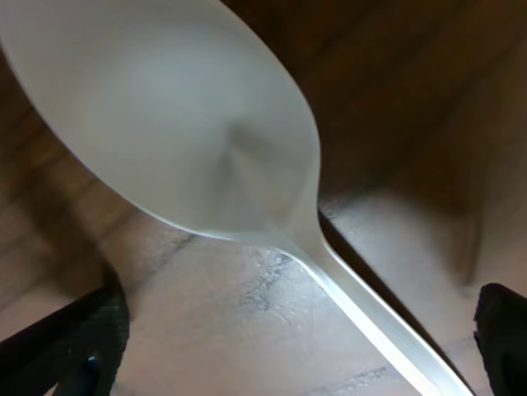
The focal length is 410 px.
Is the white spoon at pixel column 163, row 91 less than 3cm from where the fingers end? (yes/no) no
